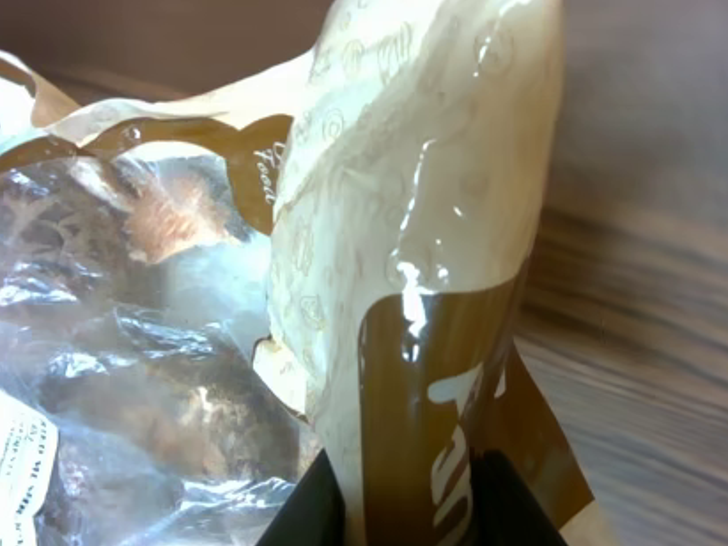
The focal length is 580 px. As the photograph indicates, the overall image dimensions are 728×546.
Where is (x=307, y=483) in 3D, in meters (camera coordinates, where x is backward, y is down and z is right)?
(-0.080, 0.029, -0.007)

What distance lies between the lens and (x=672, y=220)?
145 mm

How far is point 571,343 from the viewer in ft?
0.53

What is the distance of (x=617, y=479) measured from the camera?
162mm

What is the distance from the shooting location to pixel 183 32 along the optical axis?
0.658 ft

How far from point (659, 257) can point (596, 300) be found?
2.1 centimetres

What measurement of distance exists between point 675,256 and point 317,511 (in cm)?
12.1

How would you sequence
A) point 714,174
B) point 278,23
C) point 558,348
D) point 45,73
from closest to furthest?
point 714,174 → point 558,348 → point 278,23 → point 45,73

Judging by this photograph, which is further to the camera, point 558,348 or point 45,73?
point 45,73

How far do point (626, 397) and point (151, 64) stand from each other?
19.1 cm

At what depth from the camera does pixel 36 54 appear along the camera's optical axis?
0.23 metres

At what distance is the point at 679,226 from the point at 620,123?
32 mm

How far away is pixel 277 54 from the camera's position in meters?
0.19

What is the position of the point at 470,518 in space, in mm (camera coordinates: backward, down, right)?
(-74, 32, 14)

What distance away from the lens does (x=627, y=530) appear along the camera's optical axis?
0.16 m

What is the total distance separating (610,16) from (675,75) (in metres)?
0.02

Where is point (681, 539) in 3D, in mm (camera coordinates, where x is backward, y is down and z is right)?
(-157, 77, 92)

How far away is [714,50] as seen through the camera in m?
0.14

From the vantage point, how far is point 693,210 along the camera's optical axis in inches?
5.62

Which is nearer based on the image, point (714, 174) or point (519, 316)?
point (714, 174)

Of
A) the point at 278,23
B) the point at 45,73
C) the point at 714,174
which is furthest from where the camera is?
the point at 45,73
